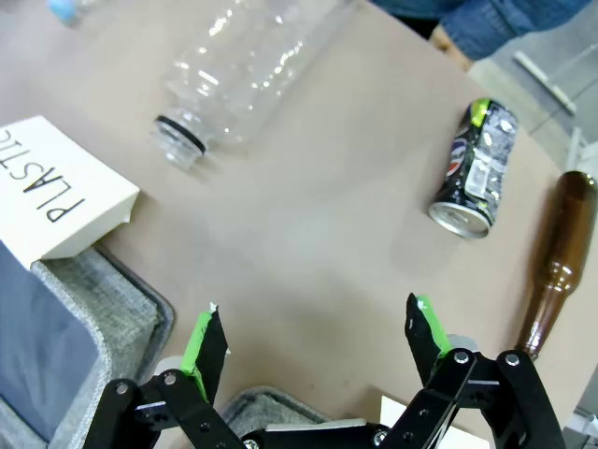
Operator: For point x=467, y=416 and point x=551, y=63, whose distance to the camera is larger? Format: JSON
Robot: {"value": "point x=551, y=63"}
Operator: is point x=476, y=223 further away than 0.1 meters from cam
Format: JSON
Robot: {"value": true}
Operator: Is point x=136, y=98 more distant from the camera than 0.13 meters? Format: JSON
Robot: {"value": true}
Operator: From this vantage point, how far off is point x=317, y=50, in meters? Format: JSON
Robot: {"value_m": 0.274}
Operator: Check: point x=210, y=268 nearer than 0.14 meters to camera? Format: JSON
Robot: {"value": false}
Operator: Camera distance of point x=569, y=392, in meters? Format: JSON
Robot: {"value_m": 0.269}
